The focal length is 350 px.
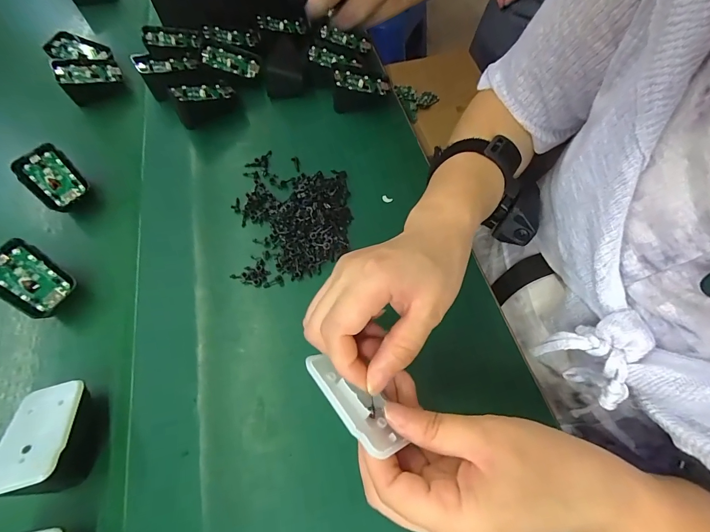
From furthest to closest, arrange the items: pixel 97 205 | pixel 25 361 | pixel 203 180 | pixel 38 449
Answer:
pixel 203 180 → pixel 97 205 → pixel 25 361 → pixel 38 449

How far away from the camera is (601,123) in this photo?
0.650ft

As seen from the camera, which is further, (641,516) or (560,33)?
(560,33)

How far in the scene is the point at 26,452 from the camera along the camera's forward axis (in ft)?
0.74

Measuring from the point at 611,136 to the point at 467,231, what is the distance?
0.09 metres

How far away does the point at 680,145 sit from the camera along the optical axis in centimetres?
16.8

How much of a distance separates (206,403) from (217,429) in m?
0.02

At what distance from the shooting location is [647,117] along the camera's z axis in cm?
16.9

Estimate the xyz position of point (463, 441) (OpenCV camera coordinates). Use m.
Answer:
(0.055, 0.089, 0.177)

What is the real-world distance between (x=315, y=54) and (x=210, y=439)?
407 millimetres

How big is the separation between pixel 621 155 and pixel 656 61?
0.04 meters

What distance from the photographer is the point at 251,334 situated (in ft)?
0.95

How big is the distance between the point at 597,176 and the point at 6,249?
44.2 centimetres

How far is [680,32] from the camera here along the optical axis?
0.506 ft

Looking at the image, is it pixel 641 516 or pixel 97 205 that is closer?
pixel 641 516

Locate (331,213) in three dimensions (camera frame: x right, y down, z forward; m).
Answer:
(-0.022, -0.050, 0.340)

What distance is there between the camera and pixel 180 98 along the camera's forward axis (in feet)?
1.22

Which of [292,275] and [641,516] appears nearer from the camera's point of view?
[641,516]

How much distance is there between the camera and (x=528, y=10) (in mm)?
781

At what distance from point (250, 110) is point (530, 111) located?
0.31 meters

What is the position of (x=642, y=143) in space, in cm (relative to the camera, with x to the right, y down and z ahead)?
(14.3, -6.1, 17.4)

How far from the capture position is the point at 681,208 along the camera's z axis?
0.562 feet

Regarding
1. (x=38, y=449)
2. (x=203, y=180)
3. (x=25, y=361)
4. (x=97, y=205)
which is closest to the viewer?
(x=38, y=449)
